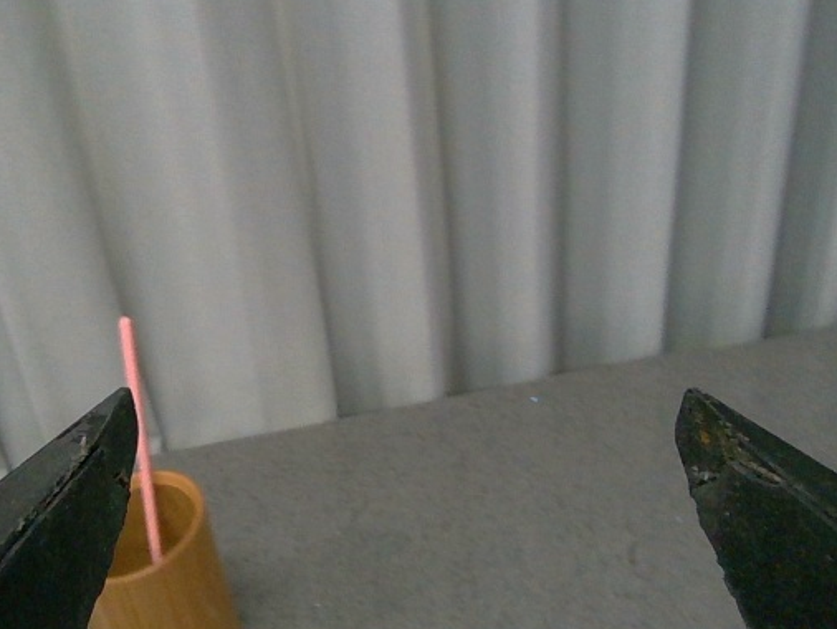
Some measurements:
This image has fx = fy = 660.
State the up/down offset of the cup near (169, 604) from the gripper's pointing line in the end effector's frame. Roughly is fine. Approximately 26 centimetres down.
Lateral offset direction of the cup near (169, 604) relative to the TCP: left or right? Left.
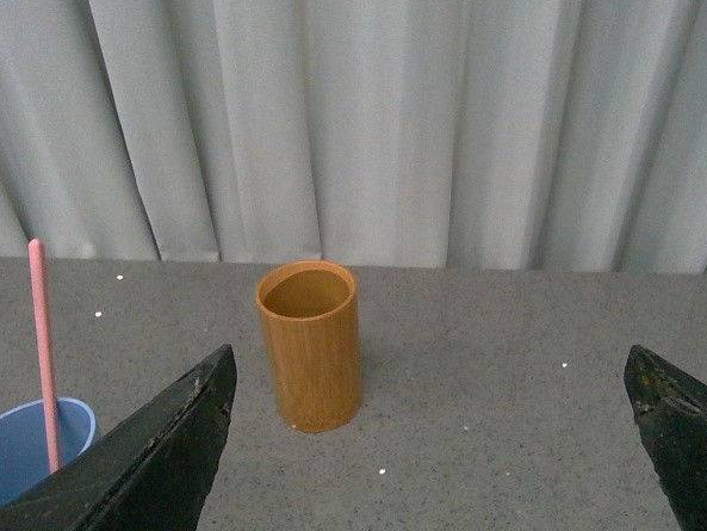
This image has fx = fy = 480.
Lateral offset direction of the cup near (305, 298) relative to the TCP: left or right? Left.
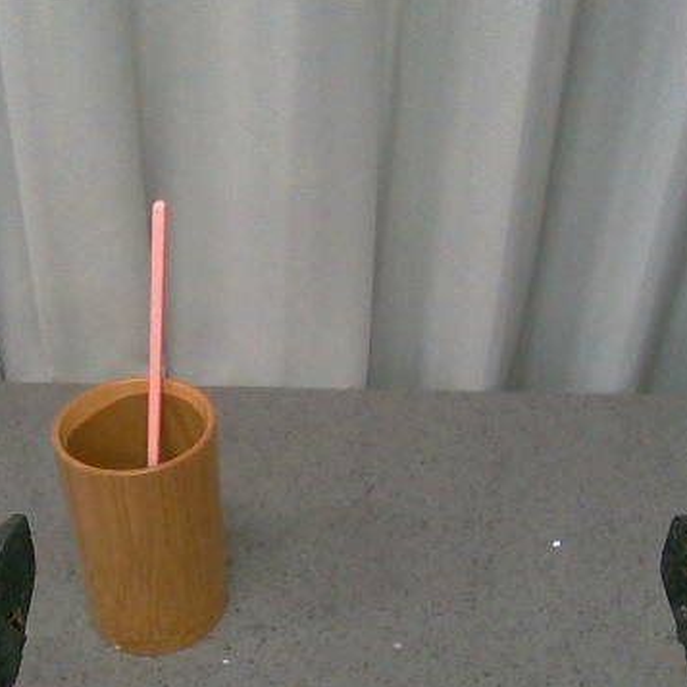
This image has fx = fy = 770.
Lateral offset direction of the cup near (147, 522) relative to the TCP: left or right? Left.
